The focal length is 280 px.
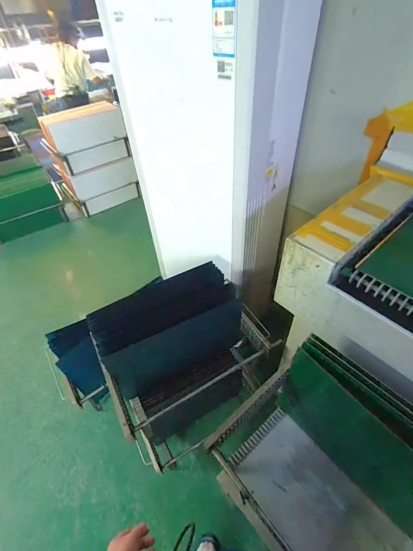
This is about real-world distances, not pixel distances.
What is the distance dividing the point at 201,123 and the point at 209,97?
0.095 meters

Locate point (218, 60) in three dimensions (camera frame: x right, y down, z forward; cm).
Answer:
(3.2, -57.2, 73.5)

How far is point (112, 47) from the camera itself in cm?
90.3

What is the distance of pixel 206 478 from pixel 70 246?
1933 millimetres

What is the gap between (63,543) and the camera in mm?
1153

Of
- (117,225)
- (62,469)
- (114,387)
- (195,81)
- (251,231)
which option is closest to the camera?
(195,81)

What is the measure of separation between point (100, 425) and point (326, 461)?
1087 millimetres

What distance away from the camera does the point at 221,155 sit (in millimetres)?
951

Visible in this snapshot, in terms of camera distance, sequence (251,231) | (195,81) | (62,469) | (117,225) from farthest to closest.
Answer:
(117,225) > (62,469) > (251,231) > (195,81)

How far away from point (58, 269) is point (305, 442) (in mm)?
1979

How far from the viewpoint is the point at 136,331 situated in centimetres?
119.6

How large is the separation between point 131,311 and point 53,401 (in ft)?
2.667

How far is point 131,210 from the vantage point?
108.46 inches

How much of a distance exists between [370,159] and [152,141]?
854mm

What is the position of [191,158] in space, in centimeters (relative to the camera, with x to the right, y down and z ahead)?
(-5.8, -44.5, 105.3)

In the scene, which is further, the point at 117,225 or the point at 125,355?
the point at 117,225

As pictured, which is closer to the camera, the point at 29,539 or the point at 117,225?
the point at 29,539

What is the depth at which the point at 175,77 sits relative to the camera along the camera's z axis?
869mm

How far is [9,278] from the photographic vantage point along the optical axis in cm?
210.2

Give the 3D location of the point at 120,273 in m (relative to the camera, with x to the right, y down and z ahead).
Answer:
(-0.579, -0.013, 1.864)

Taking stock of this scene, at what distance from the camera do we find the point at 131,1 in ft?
2.583

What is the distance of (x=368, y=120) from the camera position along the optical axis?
1065 mm

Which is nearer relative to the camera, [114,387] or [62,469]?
[114,387]
